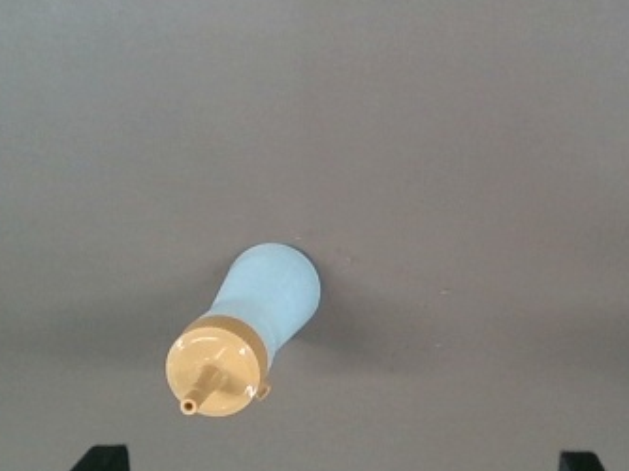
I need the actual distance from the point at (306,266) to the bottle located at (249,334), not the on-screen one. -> 13.6cm
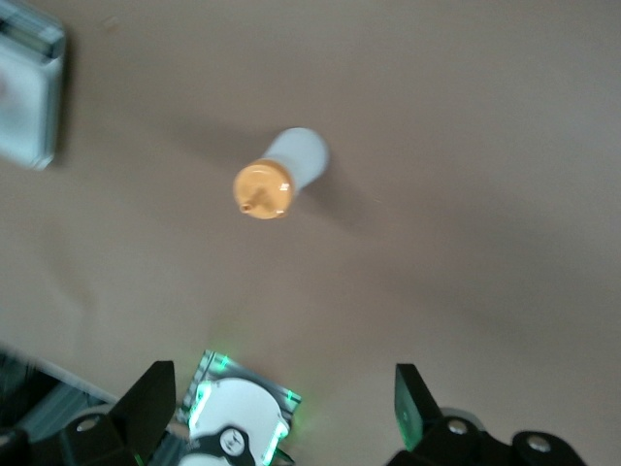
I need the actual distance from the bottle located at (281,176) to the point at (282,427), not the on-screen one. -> 53.9cm
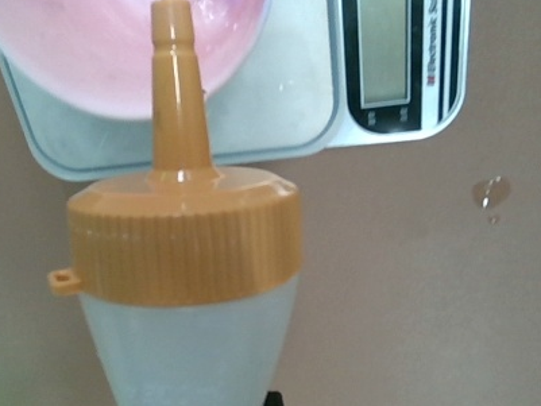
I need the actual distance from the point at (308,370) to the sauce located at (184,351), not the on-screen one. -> 25.7cm
